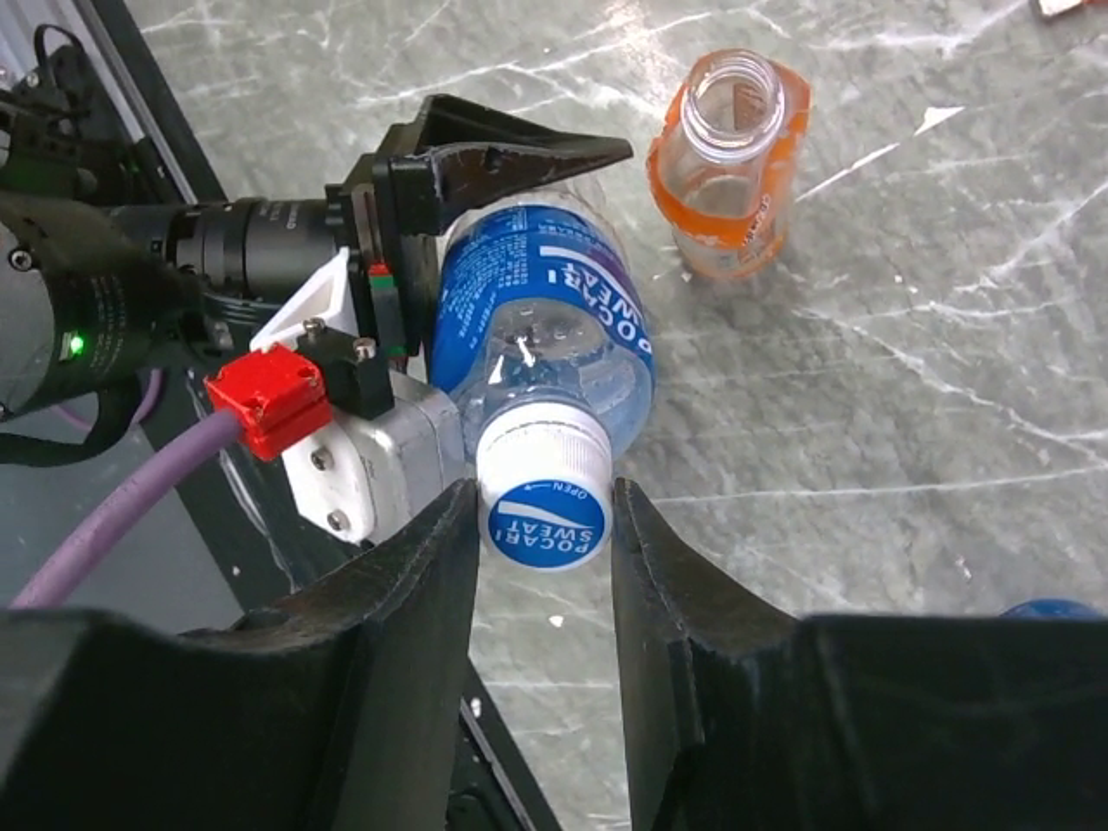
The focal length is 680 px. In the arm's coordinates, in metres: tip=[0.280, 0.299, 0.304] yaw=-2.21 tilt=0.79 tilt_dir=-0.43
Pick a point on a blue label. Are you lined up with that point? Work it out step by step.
Blue label: pixel (547, 520)
Going straight down, the gripper lands at: (542, 496)
Offset right in the picture ≈ 0.004 m
Offset up in the picture ≈ -0.002 m
Picture right, in the arm's axes = (cos(yaw), sin(yaw)) = (cos(-2.21), sin(-2.21)) = (-0.597, -0.803)
Picture up, in the arm's axes = (-sin(yaw), cos(yaw)) = (0.803, -0.597)
Move = offset right × picture right + offset up × picture up = 0.004 × (-0.597, -0.803) + (-0.002) × (0.803, -0.597) = (-0.004, -0.002) m
New position = tip + move = (0.280, 0.299) + (-0.004, -0.002) = (0.276, 0.297) m
Length of the move = √((-0.004)² + (-0.002)²) = 0.004 m
Lined up (within 0.02 m)? 0.004 < 0.02, so yes
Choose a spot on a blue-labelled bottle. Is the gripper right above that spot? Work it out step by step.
Blue-labelled bottle: pixel (544, 364)
Going straight down, the gripper lands at: (542, 496)
Offset right in the picture ≈ -0.006 m
Offset up in the picture ≈ 0.028 m
Picture right, in the arm's axes = (cos(yaw), sin(yaw)) = (cos(-2.21), sin(-2.21)) = (-0.597, -0.803)
Picture up, in the arm's axes = (-sin(yaw), cos(yaw)) = (0.803, -0.597)
Move = offset right × picture right + offset up × picture up = -0.006 × (-0.597, -0.803) + 0.028 × (0.803, -0.597) = (0.026, -0.012) m
New position = tip + move = (0.280, 0.299) + (0.026, -0.012) = (0.306, 0.287) m
Length of the move = √(0.026² + (-0.012)²) = 0.029 m
Lined up (within 0.02 m)? 0.029 ≥ 0.02, so no
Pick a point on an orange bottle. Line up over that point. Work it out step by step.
Orange bottle: pixel (721, 163)
Going straight down, the gripper lands at: (542, 496)
Offset right in the picture ≈ 0.036 m
Offset up in the picture ≈ 0.089 m
Picture right, in the arm's axes = (cos(yaw), sin(yaw)) = (cos(-2.21), sin(-2.21)) = (-0.597, -0.803)
Picture up, in the arm's axes = (-sin(yaw), cos(yaw)) = (0.803, -0.597)
Move = offset right × picture right + offset up × picture up = 0.036 × (-0.597, -0.803) + 0.089 × (0.803, -0.597) = (0.050, -0.082) m
New position = tip + move = (0.280, 0.299) + (0.050, -0.082) = (0.330, 0.217) m
Length of the move = √(0.050² + (-0.082)²) = 0.096 m
Lined up already (within 0.02 m)? 0.096 ≥ 0.02, so no
